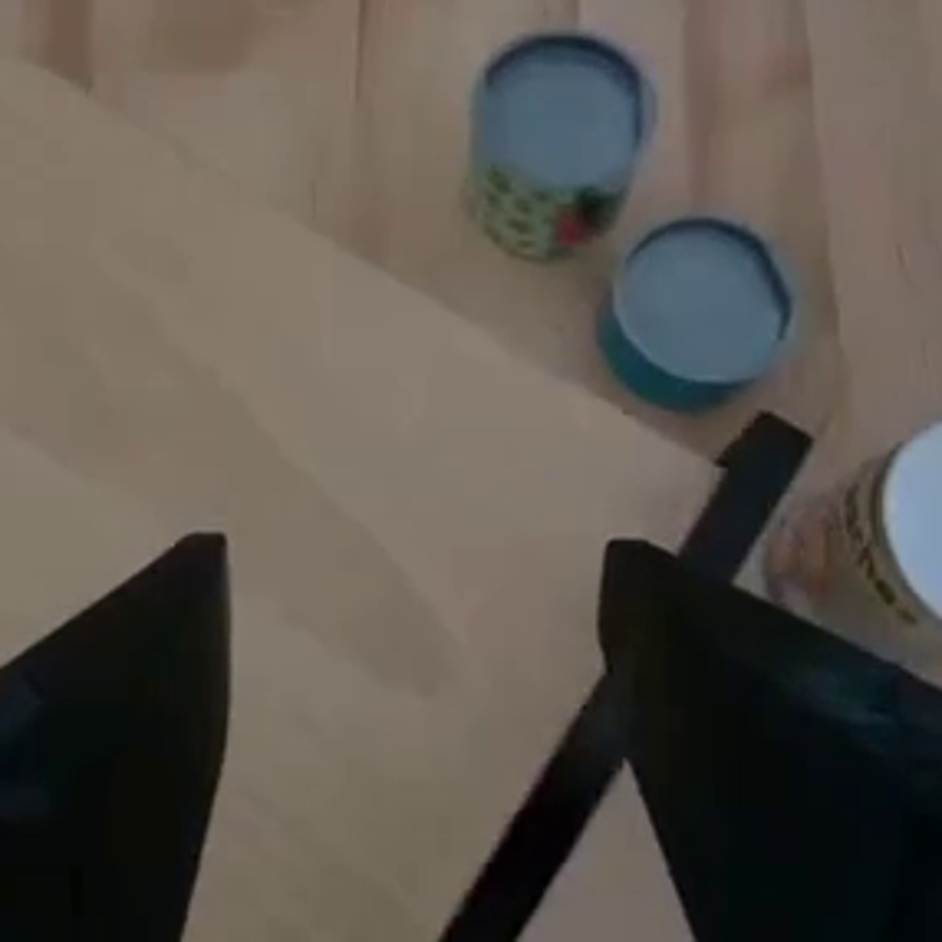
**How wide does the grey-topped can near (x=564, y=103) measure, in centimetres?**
I'd estimate 5.9 centimetres.

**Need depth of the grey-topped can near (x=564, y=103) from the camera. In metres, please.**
0.375 metres.

